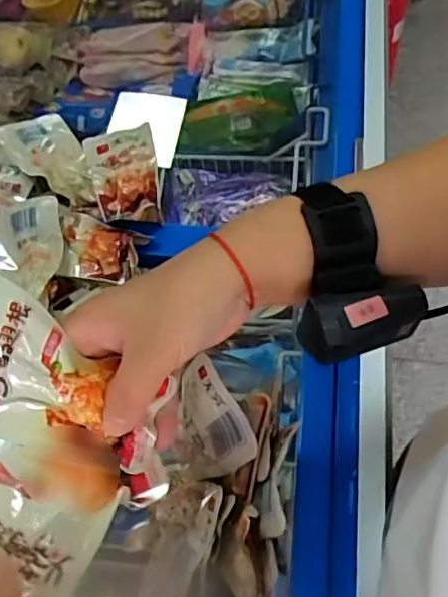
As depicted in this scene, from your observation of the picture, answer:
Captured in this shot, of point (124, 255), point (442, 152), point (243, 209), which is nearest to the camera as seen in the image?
point (442, 152)

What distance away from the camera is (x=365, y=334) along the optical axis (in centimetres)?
31.6

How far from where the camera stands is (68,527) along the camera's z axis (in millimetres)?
305

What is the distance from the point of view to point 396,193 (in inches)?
13.08

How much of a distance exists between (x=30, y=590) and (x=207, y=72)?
833 millimetres

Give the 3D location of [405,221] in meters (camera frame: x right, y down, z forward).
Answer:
(0.102, -0.043, 0.331)

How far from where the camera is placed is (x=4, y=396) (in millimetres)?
302

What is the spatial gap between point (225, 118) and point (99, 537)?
2.166ft

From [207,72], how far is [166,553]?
768 millimetres

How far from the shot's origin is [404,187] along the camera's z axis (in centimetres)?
33.3

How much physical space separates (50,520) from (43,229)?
347mm

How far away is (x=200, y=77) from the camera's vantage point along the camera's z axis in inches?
37.21

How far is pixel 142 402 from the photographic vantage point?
0.31m

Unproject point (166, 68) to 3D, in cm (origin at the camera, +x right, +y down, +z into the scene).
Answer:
(-9.0, -36.2, 95.2)

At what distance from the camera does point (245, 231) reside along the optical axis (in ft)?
1.05

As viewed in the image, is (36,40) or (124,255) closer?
(124,255)

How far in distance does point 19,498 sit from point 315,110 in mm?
618

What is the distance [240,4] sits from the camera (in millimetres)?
954

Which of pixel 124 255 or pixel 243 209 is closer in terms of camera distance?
pixel 124 255

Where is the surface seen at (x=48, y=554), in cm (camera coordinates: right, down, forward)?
(-8.8, 12.9, 29.1)

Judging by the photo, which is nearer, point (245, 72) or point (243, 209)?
point (243, 209)

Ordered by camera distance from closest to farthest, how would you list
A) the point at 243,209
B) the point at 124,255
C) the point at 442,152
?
the point at 442,152 → the point at 124,255 → the point at 243,209

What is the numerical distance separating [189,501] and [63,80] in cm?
76.8
